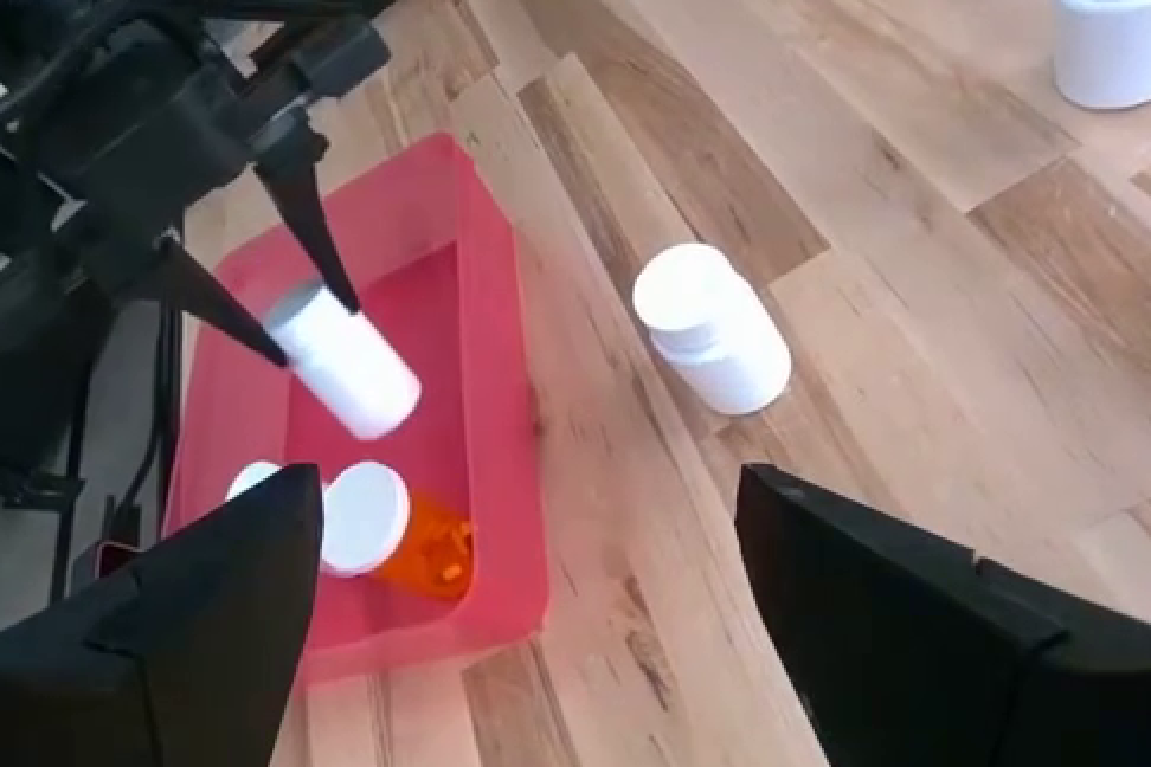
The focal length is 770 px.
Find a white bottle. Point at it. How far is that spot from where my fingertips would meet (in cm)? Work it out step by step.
Where the fingertips would meet: pixel (542, 493), depth ≈ 10.9 cm
White bottle: pixel (699, 308), depth ≈ 26.1 cm
Forward = object depth - fingertip depth = 26.1 - 10.9 = 15.2 cm
Right of the fingertips ≈ 6.8 cm
Down from the fingertips ≈ -3.6 cm
Total distance = sqrt(forward^2 + right^2 + down^2) = sqrt(15.2^2 + 6.8^2 + (-3.6)^2) = 17.0 cm
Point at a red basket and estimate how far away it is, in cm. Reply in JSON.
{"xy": [420, 228], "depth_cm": 45.1}
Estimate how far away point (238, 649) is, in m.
0.076
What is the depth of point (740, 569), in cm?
28.3
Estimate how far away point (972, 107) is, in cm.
31.1
